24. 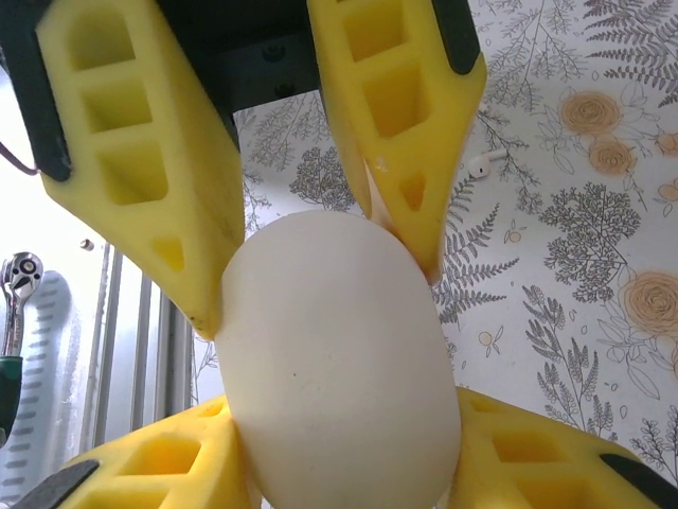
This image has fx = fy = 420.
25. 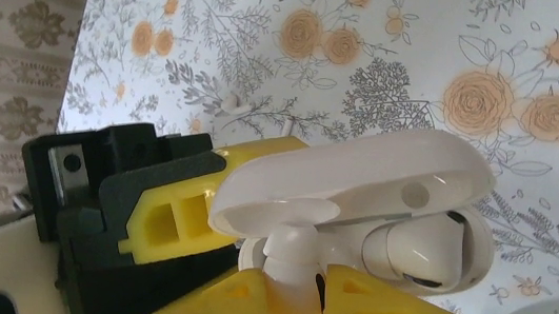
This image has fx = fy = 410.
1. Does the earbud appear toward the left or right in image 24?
right
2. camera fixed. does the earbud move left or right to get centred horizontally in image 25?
left
